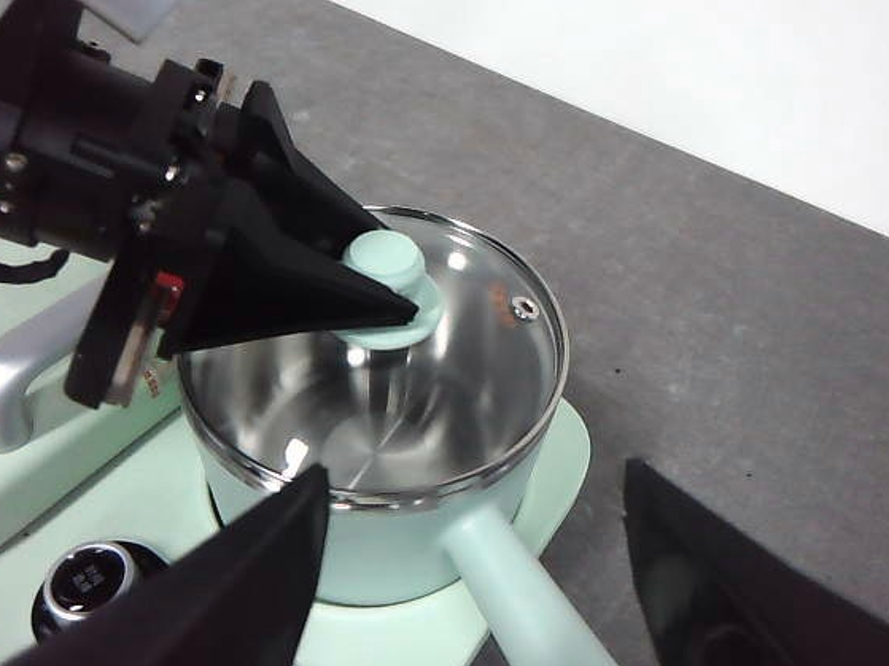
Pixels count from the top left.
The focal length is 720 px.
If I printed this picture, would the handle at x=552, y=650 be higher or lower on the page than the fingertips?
lower
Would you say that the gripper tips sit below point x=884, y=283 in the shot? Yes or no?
yes
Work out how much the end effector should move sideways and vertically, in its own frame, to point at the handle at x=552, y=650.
right by 25 millimeters and down by 119 millimeters
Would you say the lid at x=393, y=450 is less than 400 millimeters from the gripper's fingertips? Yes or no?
yes
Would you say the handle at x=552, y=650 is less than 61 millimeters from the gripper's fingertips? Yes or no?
no
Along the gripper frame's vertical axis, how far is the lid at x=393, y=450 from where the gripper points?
down by 104 millimeters
